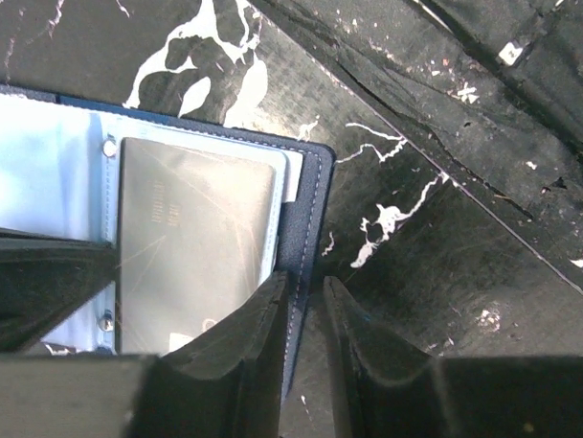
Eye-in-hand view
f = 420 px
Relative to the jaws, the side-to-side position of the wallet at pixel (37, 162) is 3.8 in left.
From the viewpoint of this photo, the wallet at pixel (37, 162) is 5.8 in away.
